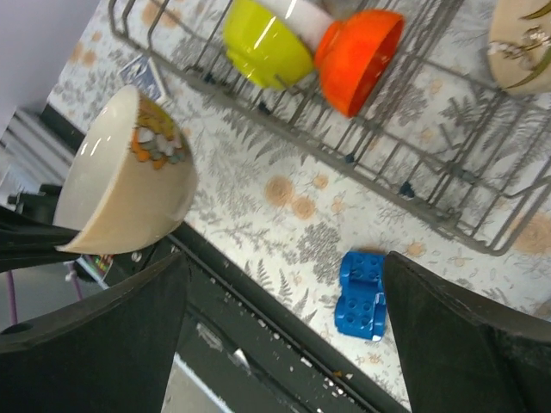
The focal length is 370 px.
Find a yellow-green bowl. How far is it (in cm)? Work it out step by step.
Location: (269, 55)
Endpoints: (238, 70), (284, 24)
Size in pixels = sqrt((284 - 238)**2 + (70 - 24)**2) = 65 px
Real size ~ 6.8 cm
Distance = focal length * real size / size in pixels = 370 * 6.8 / 65 = 38.7 cm
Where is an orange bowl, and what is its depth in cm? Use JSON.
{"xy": [357, 47], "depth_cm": 33.7}
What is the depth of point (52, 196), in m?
0.445
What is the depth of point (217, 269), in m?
0.518
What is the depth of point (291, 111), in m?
0.491
